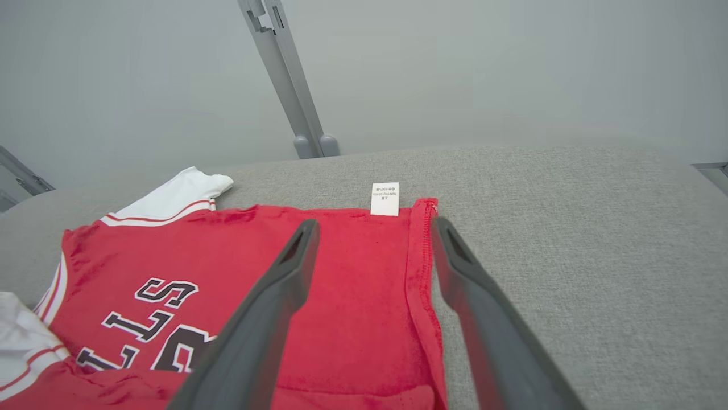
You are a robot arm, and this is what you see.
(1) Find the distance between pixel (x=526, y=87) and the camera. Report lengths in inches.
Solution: 21.0
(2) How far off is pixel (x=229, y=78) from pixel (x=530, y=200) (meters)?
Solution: 0.622
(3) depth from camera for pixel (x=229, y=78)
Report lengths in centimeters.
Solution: 60.0
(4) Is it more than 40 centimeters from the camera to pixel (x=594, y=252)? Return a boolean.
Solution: false
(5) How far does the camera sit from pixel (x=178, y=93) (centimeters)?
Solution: 63.7
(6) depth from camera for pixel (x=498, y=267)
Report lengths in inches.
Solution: 8.6
